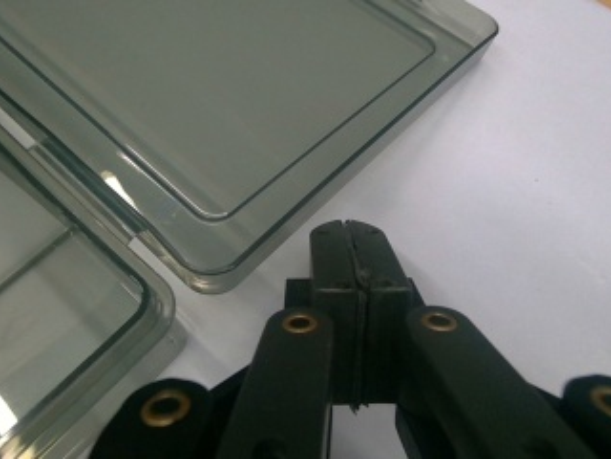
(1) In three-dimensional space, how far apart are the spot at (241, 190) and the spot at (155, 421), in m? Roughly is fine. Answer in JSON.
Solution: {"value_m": 0.08}
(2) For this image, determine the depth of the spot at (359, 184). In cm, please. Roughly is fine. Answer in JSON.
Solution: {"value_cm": 13}
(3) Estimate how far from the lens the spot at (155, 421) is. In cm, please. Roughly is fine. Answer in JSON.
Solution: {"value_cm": 5}
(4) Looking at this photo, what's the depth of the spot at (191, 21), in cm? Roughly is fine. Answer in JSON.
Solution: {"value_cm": 15}
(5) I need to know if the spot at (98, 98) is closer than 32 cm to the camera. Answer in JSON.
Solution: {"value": true}
